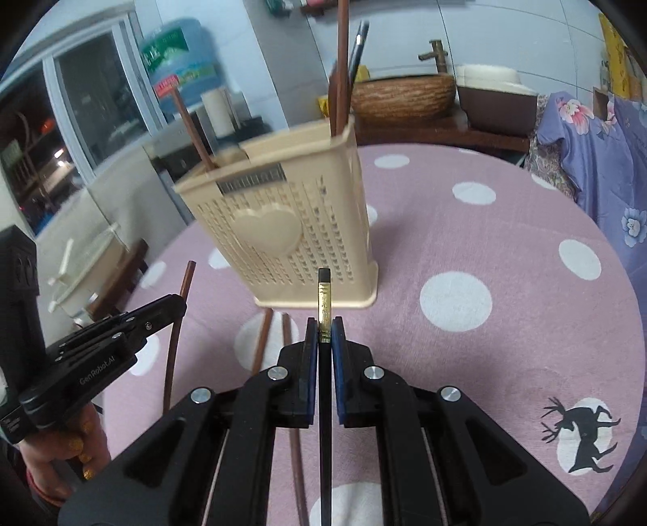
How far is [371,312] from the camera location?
22.3cm

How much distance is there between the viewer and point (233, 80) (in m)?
0.739

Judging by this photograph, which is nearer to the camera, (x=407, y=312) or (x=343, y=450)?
(x=343, y=450)

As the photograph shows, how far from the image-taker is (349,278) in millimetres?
207

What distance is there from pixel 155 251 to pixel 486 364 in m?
1.145

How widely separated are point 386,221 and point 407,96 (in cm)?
49.2

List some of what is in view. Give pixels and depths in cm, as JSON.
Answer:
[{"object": "holder", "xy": [291, 227], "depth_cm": 17.4}, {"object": "woven basin", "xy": [404, 95], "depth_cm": 55.2}]

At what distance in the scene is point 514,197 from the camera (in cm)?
28.0

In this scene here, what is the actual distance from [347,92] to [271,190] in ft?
0.270

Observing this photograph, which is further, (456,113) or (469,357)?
(456,113)

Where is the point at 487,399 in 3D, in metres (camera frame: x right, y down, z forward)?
(0.121, 0.102, 0.132)

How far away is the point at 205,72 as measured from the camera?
0.628m

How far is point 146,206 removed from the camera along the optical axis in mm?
830

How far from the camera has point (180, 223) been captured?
0.992 m

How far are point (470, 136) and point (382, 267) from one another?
52.5 cm

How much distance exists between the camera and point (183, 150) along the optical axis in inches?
28.43

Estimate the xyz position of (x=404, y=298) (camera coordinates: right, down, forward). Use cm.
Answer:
(7.6, 3.5, 22.3)

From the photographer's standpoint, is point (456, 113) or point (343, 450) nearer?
point (343, 450)
